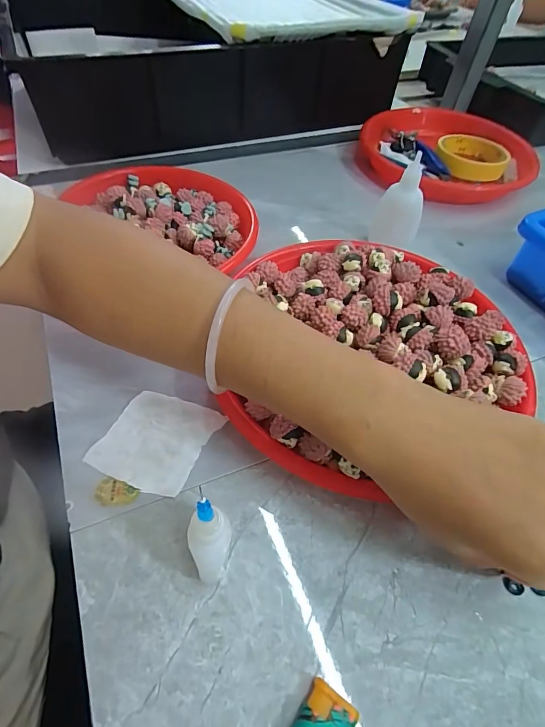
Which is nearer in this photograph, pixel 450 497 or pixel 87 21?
pixel 450 497

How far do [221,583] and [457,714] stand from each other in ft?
0.42

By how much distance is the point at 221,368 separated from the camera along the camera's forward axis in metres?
0.20

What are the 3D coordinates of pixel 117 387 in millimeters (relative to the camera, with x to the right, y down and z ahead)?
(-115, 18, 280)

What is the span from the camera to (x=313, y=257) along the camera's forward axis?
0.35m

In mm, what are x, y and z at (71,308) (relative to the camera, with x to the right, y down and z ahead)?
(-113, -31, 212)

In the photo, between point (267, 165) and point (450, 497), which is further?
point (267, 165)

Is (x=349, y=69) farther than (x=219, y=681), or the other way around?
(x=349, y=69)

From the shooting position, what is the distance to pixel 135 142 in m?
0.47

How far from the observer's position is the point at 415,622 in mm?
202

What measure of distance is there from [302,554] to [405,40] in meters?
0.63

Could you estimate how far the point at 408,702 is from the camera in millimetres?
182

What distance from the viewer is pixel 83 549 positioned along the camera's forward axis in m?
0.21

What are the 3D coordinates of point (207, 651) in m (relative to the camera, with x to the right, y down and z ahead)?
(-0.033, 0.145, 0.188)

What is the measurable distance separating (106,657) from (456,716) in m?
0.17

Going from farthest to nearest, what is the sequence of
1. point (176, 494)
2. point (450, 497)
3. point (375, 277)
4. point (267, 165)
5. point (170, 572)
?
point (267, 165), point (375, 277), point (176, 494), point (170, 572), point (450, 497)

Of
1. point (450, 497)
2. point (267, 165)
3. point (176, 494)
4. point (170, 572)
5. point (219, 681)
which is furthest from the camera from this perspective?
point (267, 165)

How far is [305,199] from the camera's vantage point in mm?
447

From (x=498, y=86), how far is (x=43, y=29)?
675 mm

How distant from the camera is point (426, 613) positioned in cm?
20.6

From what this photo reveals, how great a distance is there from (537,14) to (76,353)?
5.428 ft

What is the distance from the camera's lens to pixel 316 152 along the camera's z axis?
1.768 ft

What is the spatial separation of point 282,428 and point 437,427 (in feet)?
0.29
